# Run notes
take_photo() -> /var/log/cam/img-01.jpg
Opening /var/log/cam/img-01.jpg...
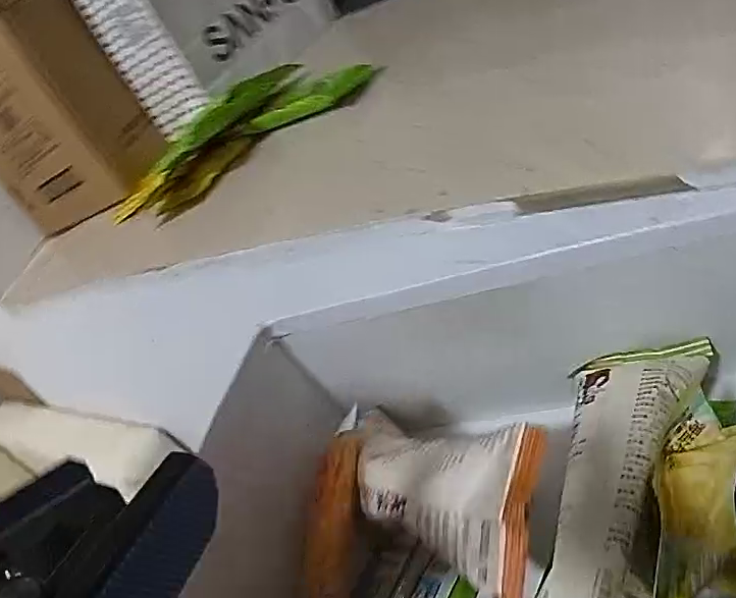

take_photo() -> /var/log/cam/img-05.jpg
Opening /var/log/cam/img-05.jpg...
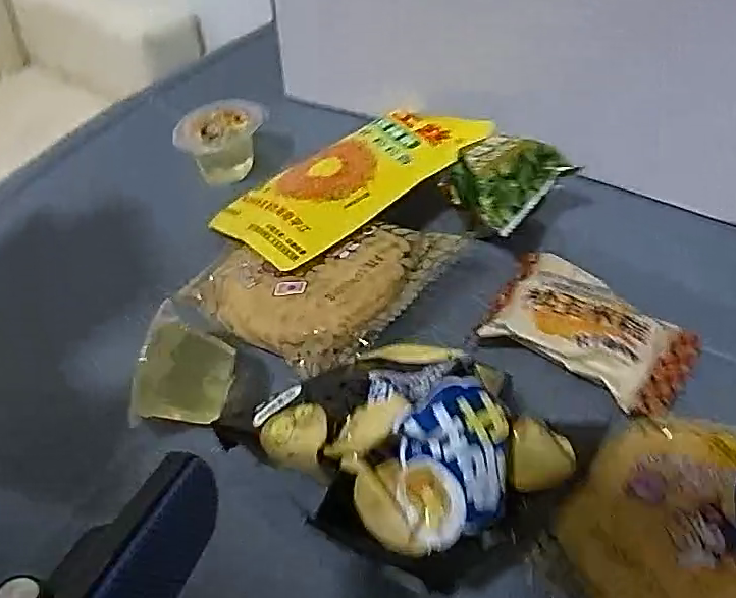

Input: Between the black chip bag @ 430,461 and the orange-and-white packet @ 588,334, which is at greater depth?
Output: Probably the orange-and-white packet.
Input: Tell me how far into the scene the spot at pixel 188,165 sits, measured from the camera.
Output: It's 13.4 in away.
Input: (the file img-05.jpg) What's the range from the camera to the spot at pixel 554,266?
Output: 9.5 in.
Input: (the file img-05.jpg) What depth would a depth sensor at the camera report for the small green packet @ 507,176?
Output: 9.9 in or so.
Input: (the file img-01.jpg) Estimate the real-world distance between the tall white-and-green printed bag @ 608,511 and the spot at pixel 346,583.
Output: Around 5.8 in, point to point.
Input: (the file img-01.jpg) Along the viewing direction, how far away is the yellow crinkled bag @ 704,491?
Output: 8.1 in, roughly.
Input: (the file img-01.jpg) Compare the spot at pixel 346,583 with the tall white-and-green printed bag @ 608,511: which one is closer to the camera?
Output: The tall white-and-green printed bag @ 608,511.
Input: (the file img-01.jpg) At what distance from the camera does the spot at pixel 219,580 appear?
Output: About 11.6 in.
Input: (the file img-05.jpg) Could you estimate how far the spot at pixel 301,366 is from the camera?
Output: Its depth is about 9.2 in.
